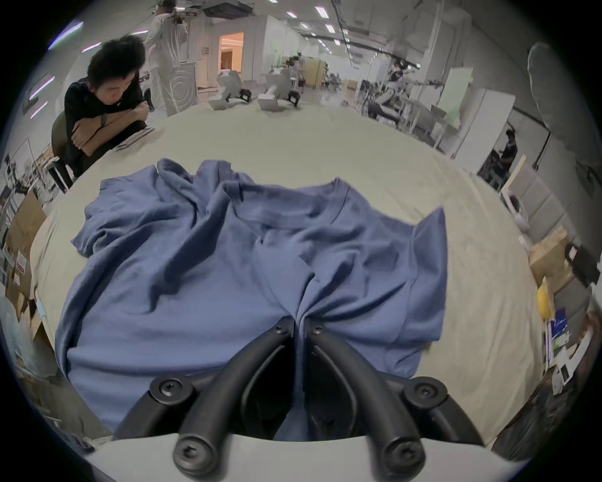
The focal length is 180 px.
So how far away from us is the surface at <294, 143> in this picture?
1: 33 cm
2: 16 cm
1
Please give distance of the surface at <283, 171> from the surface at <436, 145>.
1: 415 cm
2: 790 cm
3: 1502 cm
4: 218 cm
1
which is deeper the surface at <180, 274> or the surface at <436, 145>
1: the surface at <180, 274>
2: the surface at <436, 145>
2
